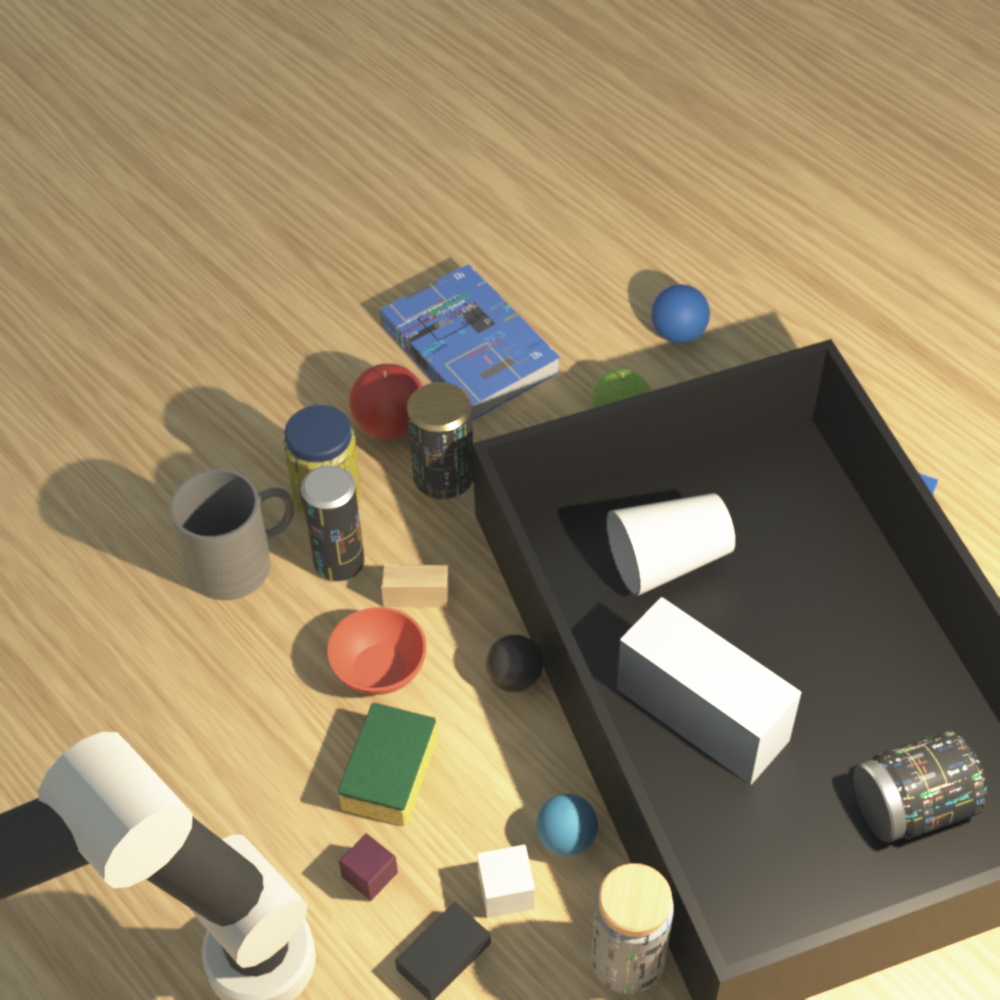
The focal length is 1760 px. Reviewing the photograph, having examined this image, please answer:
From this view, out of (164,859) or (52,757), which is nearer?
(164,859)

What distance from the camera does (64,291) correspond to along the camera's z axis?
207.0cm

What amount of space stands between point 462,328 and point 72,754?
2.934 feet

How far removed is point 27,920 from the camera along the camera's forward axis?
62.79 inches

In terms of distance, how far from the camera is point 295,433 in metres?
1.787

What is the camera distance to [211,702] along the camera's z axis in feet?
5.676

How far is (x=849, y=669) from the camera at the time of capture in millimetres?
1740

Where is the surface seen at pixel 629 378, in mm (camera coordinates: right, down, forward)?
(140, -131, 1899)

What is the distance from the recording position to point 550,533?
184.5cm

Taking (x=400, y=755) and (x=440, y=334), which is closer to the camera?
(x=400, y=755)

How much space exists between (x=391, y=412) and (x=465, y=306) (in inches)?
8.00

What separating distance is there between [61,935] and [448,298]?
2.723 ft

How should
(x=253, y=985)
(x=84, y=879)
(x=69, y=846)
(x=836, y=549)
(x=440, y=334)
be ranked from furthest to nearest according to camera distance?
(x=440, y=334)
(x=836, y=549)
(x=84, y=879)
(x=253, y=985)
(x=69, y=846)

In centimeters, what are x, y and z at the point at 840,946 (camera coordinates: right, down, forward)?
(28.3, 37.1, 146.4)

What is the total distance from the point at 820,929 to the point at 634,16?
4.278 ft

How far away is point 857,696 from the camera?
1721 mm

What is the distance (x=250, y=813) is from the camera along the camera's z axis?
165.7 cm
